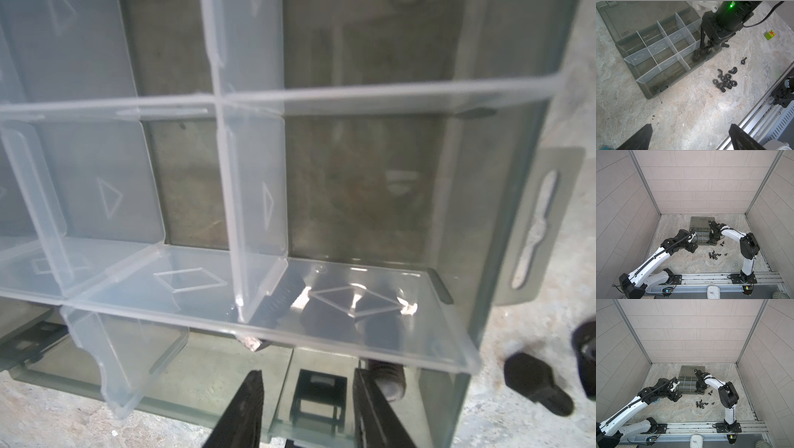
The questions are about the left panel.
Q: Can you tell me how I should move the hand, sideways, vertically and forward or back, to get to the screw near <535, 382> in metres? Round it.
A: Right 0.11 metres, down 0.03 metres, forward 0.02 metres
